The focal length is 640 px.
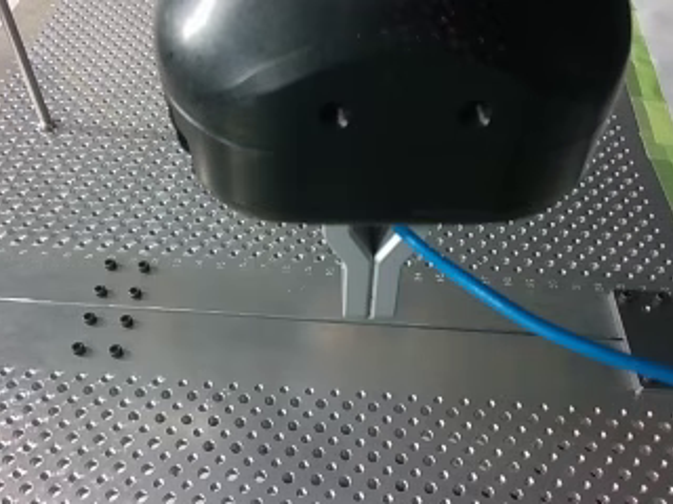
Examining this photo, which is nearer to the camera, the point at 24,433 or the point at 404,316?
the point at 24,433

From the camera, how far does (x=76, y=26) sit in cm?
84.1

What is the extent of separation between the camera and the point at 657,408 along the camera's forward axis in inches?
19.56

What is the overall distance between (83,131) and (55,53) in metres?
0.169

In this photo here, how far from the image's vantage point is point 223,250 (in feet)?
1.936

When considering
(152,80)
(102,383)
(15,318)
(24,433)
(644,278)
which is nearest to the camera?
(24,433)

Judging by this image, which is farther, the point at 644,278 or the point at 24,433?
the point at 644,278

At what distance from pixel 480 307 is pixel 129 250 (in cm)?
32.1

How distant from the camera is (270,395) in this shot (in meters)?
0.491

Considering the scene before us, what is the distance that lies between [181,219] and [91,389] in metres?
0.190

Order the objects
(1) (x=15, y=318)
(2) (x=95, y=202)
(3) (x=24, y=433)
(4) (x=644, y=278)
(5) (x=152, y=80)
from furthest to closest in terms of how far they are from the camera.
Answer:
1. (5) (x=152, y=80)
2. (2) (x=95, y=202)
3. (4) (x=644, y=278)
4. (1) (x=15, y=318)
5. (3) (x=24, y=433)

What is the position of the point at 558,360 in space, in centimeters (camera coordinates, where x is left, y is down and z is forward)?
(-18.1, 8.8, 52.4)

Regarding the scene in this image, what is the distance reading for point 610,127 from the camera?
0.735 m

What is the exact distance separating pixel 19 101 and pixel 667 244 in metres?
0.704

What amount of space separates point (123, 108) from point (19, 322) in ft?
0.988

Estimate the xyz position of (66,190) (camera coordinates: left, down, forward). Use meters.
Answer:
(0.270, -0.062, 0.636)

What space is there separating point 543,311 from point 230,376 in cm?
27.3

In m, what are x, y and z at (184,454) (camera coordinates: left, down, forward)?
(0.110, 0.147, 0.456)

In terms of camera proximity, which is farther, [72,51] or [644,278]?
[72,51]

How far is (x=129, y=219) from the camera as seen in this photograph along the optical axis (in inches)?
24.10

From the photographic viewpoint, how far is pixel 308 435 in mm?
470

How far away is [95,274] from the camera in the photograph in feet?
1.854

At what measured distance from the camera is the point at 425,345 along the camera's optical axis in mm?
528
